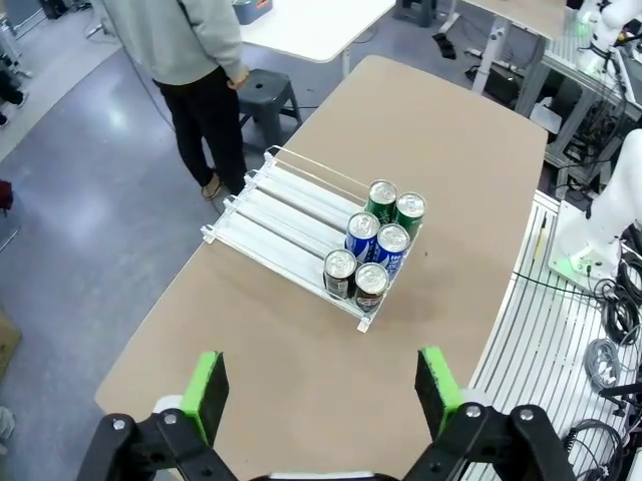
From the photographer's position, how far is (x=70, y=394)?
4.468 ft

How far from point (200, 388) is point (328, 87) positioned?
2357 millimetres

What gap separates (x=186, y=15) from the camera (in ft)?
2.658

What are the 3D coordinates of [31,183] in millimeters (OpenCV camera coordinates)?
(-2093, -431, 1973)

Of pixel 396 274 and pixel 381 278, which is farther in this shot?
pixel 396 274

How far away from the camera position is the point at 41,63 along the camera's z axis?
2680 millimetres

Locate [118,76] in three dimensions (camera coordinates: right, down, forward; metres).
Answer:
(-1.680, -1.380, 2.427)

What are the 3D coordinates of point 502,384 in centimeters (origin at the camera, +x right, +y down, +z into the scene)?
(40.7, 31.9, 70.8)

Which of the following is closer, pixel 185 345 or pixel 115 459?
pixel 115 459

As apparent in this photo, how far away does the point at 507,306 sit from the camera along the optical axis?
0.794m

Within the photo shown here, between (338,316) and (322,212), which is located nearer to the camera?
(338,316)

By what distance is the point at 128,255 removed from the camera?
171.8cm

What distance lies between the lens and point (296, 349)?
63.2 cm

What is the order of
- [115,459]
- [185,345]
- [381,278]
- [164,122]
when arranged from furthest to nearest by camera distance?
[164,122], [185,345], [381,278], [115,459]

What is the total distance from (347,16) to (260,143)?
38.33 inches

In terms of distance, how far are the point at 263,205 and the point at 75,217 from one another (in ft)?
5.712

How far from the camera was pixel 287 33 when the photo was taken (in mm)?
1087

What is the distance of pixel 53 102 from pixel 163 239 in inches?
79.07

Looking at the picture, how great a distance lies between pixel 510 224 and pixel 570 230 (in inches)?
10.01

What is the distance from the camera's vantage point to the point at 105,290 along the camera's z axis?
1.628 meters

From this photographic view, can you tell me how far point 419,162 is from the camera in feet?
2.676

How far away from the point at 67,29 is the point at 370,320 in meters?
4.790

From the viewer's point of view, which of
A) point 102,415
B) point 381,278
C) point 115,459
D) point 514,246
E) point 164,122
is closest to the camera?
point 115,459
